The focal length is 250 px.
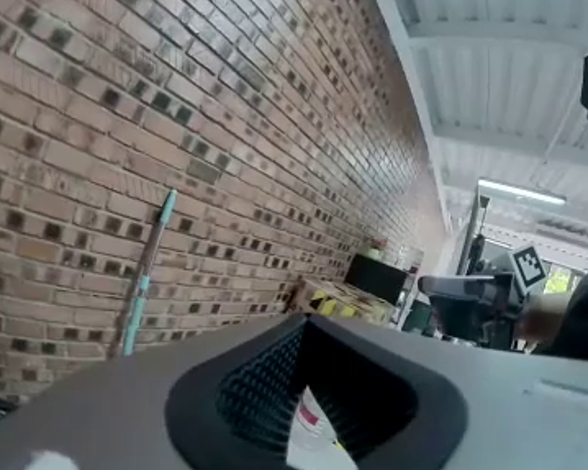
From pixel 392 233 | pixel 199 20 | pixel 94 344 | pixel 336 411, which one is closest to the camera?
pixel 336 411

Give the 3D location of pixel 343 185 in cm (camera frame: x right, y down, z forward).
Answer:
(28.3, -27.9, 138.3)

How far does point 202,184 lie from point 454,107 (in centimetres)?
283.3

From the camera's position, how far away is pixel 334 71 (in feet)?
3.286

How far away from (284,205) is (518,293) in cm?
90.7

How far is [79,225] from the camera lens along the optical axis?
534 mm

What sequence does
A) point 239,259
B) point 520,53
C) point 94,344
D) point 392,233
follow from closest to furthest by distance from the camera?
point 94,344
point 239,259
point 520,53
point 392,233

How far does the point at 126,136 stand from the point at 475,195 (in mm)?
1697

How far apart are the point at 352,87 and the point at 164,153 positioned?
102.0 cm

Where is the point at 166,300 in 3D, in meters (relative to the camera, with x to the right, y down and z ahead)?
(-0.434, 0.233, 0.807)

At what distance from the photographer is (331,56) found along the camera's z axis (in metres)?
0.950

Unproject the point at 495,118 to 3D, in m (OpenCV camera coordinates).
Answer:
(2.203, -1.190, 2.025)

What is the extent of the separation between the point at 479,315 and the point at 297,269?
3.400 feet

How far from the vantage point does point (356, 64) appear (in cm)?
109.6

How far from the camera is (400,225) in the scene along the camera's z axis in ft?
8.171

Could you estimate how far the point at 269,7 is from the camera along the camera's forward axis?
64.9 centimetres

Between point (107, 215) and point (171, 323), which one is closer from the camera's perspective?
point (107, 215)

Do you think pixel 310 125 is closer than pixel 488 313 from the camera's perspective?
No

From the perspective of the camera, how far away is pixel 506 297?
271 mm

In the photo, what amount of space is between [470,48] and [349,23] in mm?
1331

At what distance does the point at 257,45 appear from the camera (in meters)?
0.690

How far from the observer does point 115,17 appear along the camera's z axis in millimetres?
385

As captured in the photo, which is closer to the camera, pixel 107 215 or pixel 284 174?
pixel 107 215
